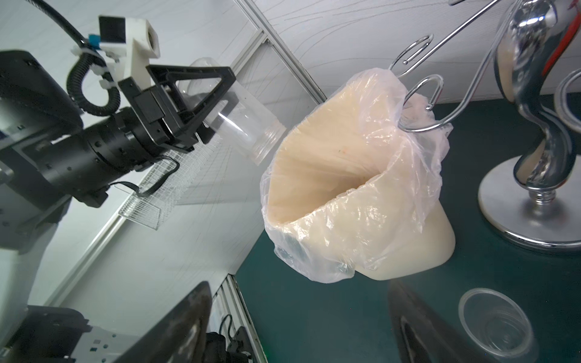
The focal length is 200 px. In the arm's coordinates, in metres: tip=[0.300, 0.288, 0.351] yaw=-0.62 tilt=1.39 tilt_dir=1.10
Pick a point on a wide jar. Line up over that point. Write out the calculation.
Wide jar: pixel (248, 128)
Spot straight below the gripper: below the picture
Offset right in the picture: about -0.062 m
Offset up in the picture: about 0.193 m
Picture right, in the arm's axes = (cos(yaw), sin(yaw)) = (cos(-0.62), sin(-0.62)) = (0.814, -0.581)
Picture up, in the arm's axes = (-sin(yaw), cos(yaw)) = (0.581, 0.814)
Move = offset right * picture right + offset up * picture up = -0.062 * (0.814, -0.581) + 0.193 * (0.581, 0.814) = (0.062, 0.193) m
New position = tip + move = (0.300, 0.288) + (0.062, 0.193) = (0.362, 0.481) m
Length of the move = sqrt(0.062^2 + 0.193^2) = 0.203 m
Already lined up (within 0.02 m)? 0.203 >= 0.02, so no
